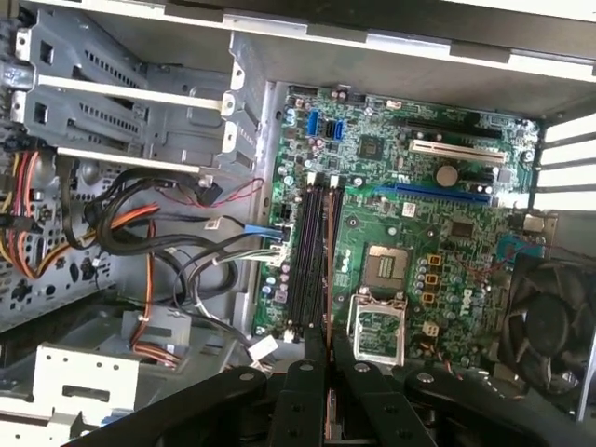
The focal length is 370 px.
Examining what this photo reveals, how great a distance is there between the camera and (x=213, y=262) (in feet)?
0.98

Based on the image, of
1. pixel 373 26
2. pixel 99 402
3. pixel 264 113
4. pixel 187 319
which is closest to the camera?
pixel 373 26

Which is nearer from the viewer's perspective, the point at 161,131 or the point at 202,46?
the point at 202,46

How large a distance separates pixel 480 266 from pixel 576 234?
8.8cm

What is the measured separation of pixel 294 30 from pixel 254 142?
0.14m

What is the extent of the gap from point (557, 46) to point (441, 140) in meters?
0.15

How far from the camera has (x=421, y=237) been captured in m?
0.35

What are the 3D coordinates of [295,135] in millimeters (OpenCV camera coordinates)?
(-3, -86, 343)

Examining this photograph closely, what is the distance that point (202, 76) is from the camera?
0.35 meters

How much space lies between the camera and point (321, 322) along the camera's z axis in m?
0.35

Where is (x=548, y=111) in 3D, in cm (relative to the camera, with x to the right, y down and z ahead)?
(22.2, -10.3, 32.2)

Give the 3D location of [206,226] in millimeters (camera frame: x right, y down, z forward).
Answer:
(-86, -1, 342)

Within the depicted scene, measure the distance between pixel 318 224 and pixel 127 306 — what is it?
18.5 cm

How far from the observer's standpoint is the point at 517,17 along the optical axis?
18.8 centimetres

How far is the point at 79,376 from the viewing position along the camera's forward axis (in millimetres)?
214

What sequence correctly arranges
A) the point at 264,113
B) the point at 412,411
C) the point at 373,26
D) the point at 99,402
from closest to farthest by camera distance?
the point at 412,411
the point at 373,26
the point at 99,402
the point at 264,113

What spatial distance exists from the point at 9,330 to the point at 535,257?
37.0 centimetres

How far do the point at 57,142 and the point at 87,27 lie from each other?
0.280 ft

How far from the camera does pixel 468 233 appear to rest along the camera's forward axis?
1.145 ft

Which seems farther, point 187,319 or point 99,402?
point 187,319

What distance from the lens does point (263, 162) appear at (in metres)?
0.35

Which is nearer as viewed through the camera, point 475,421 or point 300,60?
point 475,421

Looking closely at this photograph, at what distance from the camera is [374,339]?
35.7cm
